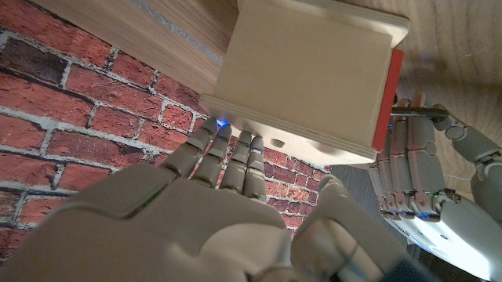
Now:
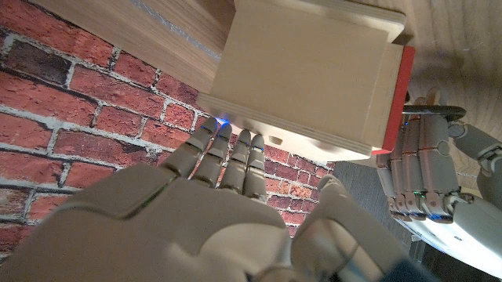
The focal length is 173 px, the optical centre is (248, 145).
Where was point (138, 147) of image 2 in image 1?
[135, 149]
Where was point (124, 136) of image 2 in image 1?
[120, 138]
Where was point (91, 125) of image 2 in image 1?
[87, 126]
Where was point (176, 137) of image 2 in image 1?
[173, 139]
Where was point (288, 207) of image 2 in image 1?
[285, 211]
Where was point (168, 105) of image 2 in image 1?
[166, 106]
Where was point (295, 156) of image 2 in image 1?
[293, 158]
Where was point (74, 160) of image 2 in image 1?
[69, 161]
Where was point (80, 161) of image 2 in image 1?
[74, 163]
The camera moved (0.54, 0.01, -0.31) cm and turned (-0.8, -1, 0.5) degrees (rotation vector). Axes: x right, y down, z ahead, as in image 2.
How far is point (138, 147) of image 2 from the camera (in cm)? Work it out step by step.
Match in image 1: (135, 149)
Lens distortion: small
Without the rotation = (135, 149) rotated by (0.8, 1, -0.5) degrees = (139, 148)
Shift in x = 139 - 138 = 1 px, too small to triangulate
Depth by eye ~ 48.8 cm
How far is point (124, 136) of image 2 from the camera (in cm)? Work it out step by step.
Match in image 1: (120, 138)
Lens distortion: small
Without the rotation = (120, 138) rotated by (0.8, 1, -0.5) degrees = (124, 137)
Shift in y = 137 - 136 = 1 px, too small to triangulate
Depth by eye ~ 46.4 cm
